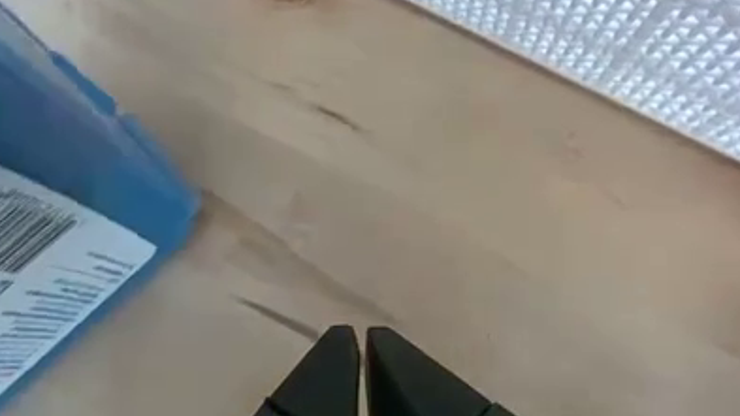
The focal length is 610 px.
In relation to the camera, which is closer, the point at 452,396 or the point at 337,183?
the point at 452,396

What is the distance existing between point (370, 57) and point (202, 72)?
0.047m

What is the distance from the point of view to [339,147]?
0.543ft

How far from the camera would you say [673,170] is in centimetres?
16.0

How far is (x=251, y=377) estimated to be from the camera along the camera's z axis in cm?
15.3

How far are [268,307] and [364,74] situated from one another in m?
0.068

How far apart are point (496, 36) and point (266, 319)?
93 mm

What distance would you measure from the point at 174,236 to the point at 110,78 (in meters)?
0.054

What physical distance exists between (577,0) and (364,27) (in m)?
0.061

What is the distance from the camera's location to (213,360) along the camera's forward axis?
15.4cm

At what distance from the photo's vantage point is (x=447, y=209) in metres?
0.160

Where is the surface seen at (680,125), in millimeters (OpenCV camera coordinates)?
(72, -19, 152)

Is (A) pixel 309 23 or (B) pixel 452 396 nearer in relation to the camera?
(B) pixel 452 396

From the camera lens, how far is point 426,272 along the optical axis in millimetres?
157

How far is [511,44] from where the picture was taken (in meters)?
0.160

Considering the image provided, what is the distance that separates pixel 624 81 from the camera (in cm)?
14.7

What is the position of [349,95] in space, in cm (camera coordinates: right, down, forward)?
(-0.6, -3.0, 16.8)

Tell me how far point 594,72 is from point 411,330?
75mm

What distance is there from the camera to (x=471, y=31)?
6.51 inches

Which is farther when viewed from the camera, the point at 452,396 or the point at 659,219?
the point at 659,219

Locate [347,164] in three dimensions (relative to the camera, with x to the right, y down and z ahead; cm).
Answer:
(-0.6, -1.1, 16.4)
